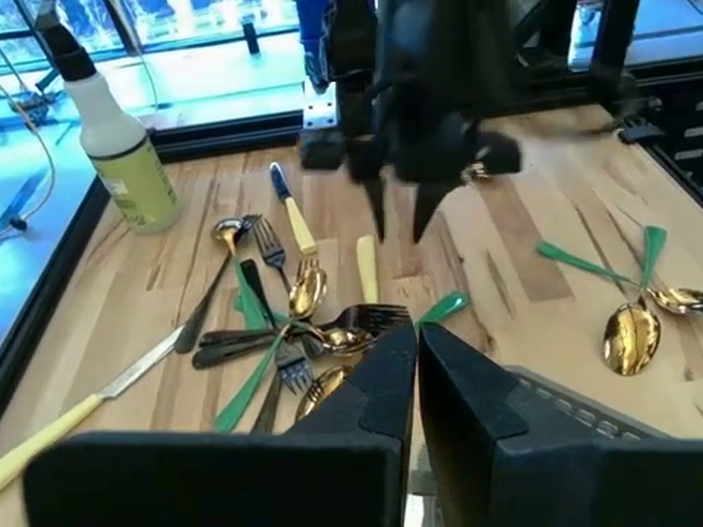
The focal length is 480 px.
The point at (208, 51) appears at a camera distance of 3.578 metres.
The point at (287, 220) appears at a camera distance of 0.628 metres.
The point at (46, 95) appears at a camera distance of 3.347 metres.
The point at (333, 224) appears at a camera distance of 0.614 metres.
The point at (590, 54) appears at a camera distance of 0.812 metres.
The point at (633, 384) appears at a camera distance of 0.400 metres.
